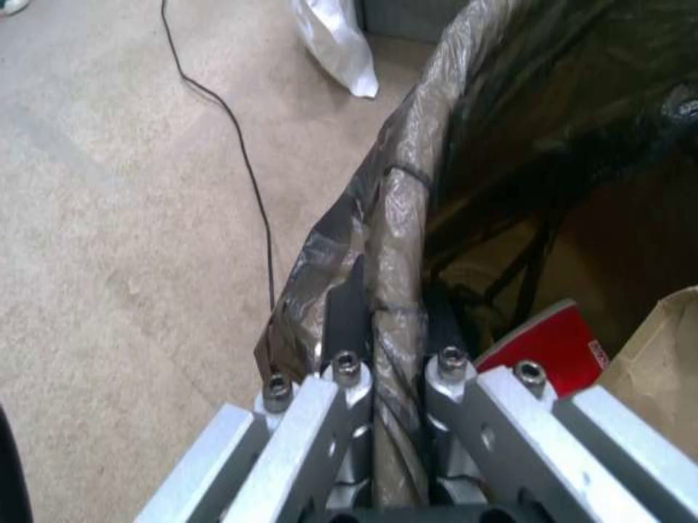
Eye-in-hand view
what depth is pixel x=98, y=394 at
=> Around 53.5 cm
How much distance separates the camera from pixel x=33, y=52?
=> Around 104.2 cm
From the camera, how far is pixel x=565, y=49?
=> Around 17.8 cm
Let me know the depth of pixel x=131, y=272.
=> Around 63.4 cm
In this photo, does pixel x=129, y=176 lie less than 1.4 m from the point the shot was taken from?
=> Yep
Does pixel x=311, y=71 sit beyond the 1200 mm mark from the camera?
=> Nope
